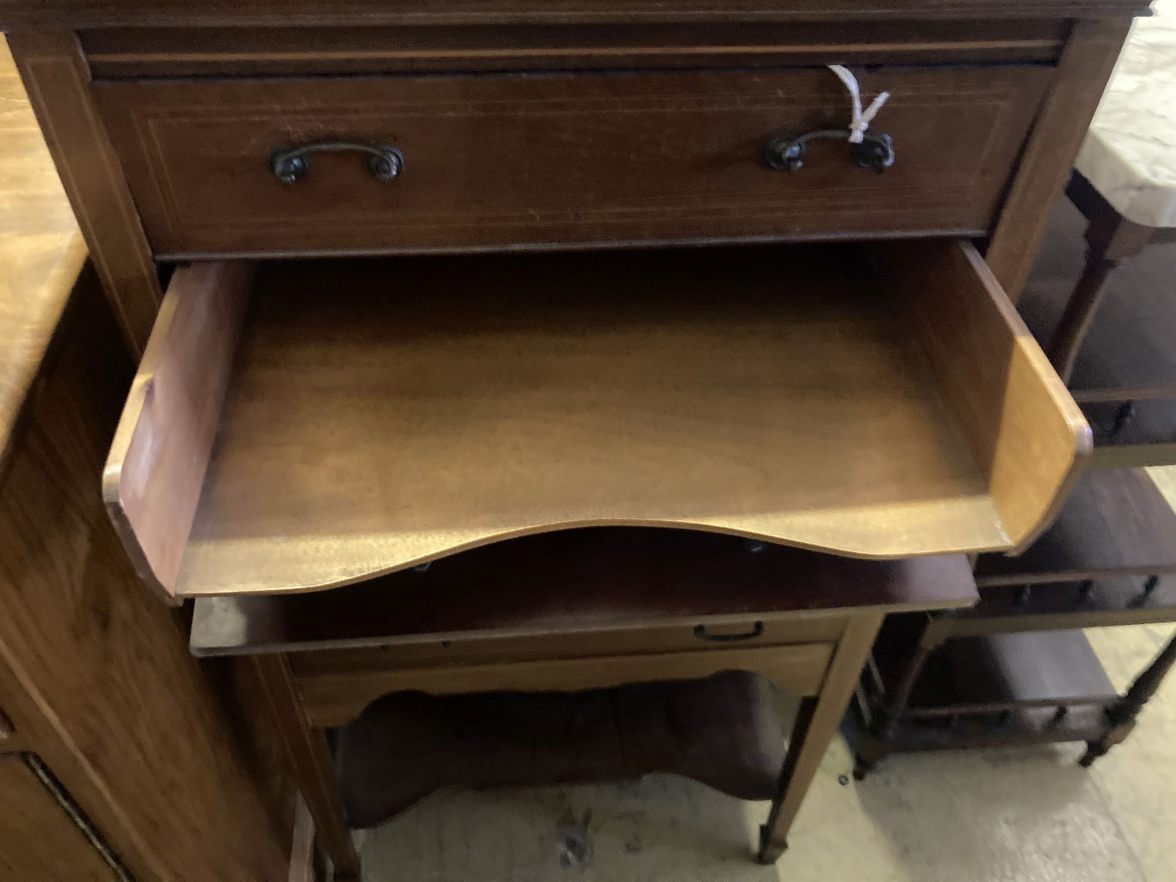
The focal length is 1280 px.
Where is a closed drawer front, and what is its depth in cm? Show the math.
Location: (560, 156)
Opposite edges: (129, 163), (1018, 149)
Apparent span = sqrt((1018 - 129)^2 + (163 - 149)^2) = 889 px
Real span: about 46.8 cm
Depth = focal length * real span / apparent span = 1280 * 46.8 / 889 = 67.4 cm
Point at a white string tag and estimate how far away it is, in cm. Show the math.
Location: (856, 99)
Opposite edges: (847, 67), (861, 141)
Apparent span = sqrt((861 - 847)^2 + (141 - 67)^2) = 75 px
Real span: about 3.9 cm
Depth = focal length * real span / apparent span = 1280 * 3.9 / 75 = 66.6 cm
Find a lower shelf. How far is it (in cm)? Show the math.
Location: (561, 742)
Opposite edges: (335, 756), (779, 724)
Apparent span = sqrt((779 - 335)^2 + (756 - 724)^2) = 445 px
Real span: about 38.3 cm
Depth = focal length * real span / apparent span = 1280 * 38.3 / 445 = 110.2 cm
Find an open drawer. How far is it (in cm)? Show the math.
Location: (583, 409)
Opposite edges: (117, 430), (1063, 388)
Apparent span = sqrt((1063 - 117)^2 + (430 - 388)^2) = 947 px
Real span: about 54.9 cm
Depth = focal length * real span / apparent span = 1280 * 54.9 / 947 = 74.2 cm
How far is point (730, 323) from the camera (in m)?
0.822
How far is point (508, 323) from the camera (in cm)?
81.5
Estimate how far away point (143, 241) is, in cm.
68.1
